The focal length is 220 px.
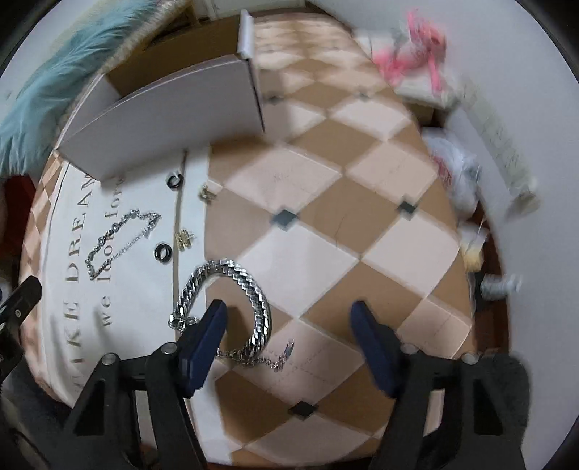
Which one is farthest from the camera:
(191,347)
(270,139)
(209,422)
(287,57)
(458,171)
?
(458,171)

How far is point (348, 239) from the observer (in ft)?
0.436

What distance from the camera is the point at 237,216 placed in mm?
141

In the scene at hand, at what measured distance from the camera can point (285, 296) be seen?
0.415ft

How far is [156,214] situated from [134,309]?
0.072m

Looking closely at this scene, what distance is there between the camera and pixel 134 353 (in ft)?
0.393

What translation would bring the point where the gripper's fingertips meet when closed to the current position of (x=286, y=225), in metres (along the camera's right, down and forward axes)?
(-0.002, -0.049, 0.008)

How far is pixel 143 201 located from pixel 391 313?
0.196m

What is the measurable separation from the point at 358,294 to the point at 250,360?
74 millimetres

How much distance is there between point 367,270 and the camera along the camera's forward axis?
5.02 inches

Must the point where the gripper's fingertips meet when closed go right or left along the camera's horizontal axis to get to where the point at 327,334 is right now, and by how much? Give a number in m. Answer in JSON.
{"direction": "right", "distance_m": 0.021}

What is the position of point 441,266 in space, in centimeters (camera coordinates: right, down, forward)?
(10.3, 1.4, 12.4)

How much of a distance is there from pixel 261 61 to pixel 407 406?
0.305 meters

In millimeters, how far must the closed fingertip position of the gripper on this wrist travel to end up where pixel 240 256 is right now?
43

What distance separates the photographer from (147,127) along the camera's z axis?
4.79 inches

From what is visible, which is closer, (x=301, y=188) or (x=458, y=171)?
(x=301, y=188)

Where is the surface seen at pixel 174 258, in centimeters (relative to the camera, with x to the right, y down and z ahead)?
(-7.6, 0.8, 13.6)

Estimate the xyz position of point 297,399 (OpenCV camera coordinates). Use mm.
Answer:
(6, 91, 110)

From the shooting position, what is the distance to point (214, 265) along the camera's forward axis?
133 millimetres

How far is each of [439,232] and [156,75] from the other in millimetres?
311

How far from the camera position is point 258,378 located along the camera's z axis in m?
0.114

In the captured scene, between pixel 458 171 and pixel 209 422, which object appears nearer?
pixel 209 422

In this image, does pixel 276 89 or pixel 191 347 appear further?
pixel 276 89

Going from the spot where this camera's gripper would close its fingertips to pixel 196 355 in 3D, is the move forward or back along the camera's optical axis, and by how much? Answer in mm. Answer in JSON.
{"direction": "back", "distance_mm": 58}

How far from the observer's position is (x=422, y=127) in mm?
604

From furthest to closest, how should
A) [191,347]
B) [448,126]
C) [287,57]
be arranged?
[448,126]
[287,57]
[191,347]

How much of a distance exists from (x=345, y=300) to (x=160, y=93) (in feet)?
0.563
